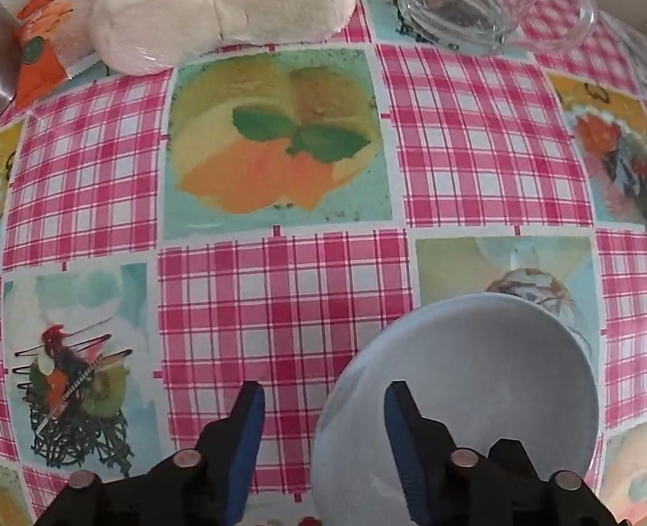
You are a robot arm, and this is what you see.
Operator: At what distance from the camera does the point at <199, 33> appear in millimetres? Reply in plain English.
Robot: The photo places the point at <199, 33> at a depth of 161 mm.
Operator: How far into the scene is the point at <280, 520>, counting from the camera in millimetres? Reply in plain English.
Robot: Seen from the camera, the point at <280, 520> lies at a depth of 143 mm.
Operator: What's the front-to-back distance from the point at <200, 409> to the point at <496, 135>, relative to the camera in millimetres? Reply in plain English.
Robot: Relative to the camera, the point at <496, 135> is deeper than the point at <200, 409> by 26 mm.
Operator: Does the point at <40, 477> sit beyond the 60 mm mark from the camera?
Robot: Yep.
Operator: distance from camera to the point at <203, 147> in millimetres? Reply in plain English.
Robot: The point at <203, 147> is at a depth of 175 mm.
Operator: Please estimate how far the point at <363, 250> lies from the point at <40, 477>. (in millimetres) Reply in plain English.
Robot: Taking depth into account, the point at <363, 250> and the point at <40, 477> are 237 mm apart.
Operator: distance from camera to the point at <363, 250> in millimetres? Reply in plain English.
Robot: In camera coordinates, the point at <363, 250> has a depth of 167 mm.
